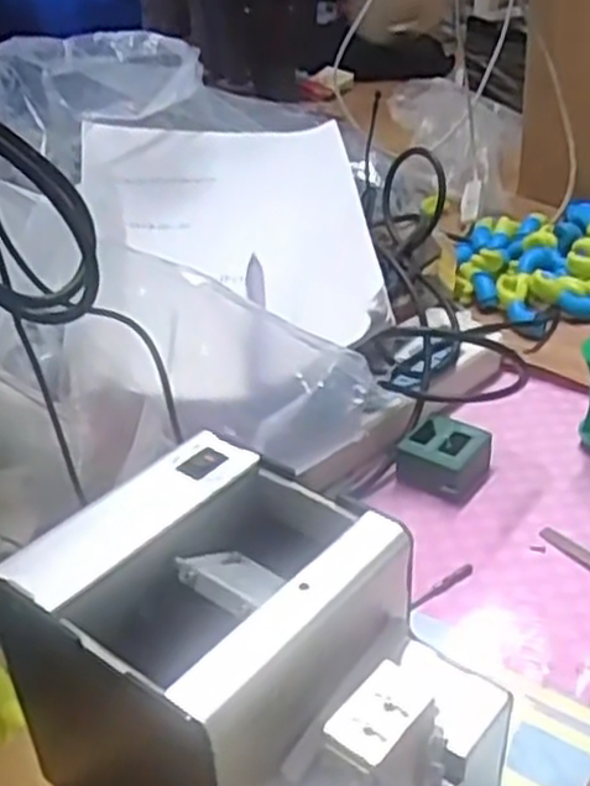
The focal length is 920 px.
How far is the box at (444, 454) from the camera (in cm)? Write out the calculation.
Endpoints: (398, 443), (487, 477)
Real span ~ 6.5 cm
Span in pixels = sqrt((487 - 398)**2 + (477 - 443)**2) = 95 px
Depth = focal length * real span / span in pixels = 920 * 6.5 / 95 = 62.9 cm
